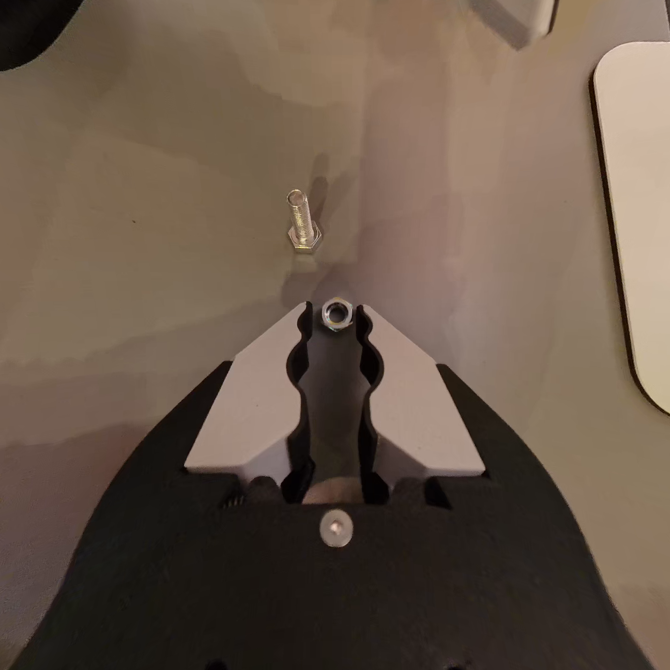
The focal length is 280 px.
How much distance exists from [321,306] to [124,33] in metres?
0.225

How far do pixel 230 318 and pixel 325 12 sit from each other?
211 mm

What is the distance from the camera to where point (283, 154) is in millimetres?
170

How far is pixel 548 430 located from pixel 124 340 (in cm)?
23.0

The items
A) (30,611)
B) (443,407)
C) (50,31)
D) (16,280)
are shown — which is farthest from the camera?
(50,31)

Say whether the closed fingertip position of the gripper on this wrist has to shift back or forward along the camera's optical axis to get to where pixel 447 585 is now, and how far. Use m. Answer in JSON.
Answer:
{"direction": "back", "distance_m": 0.109}

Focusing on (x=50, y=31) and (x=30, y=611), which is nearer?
(x=30, y=611)

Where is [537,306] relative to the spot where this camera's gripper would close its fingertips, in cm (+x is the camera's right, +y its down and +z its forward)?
(11.1, -0.1, 0.2)

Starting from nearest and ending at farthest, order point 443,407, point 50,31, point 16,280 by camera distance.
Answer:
point 443,407 < point 16,280 < point 50,31

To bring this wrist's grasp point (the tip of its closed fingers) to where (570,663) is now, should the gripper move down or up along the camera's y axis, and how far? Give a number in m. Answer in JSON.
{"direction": "down", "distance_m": 0.058}

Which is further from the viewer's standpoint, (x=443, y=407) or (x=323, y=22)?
(x=323, y=22)

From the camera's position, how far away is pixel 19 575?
0.447ft

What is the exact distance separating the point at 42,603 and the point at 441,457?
20.4cm

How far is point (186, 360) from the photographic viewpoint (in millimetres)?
152

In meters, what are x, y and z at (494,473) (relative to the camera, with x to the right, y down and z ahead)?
(0.036, 0.031, 0.063)

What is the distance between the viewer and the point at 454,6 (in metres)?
0.184

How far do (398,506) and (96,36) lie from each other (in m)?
0.310

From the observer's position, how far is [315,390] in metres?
0.149

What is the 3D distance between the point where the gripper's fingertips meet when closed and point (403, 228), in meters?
0.062

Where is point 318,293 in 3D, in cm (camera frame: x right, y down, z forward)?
(-0.9, -2.3, 15.7)

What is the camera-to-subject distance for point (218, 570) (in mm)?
45

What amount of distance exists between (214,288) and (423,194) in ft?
0.436

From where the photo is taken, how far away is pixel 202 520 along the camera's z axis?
50 millimetres

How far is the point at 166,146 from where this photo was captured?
0.562 ft

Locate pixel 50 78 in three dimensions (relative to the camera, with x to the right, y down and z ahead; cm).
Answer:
(-18.1, -16.3, 17.9)

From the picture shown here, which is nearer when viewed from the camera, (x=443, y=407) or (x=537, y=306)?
(x=443, y=407)

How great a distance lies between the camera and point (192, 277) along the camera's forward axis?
15.9 cm
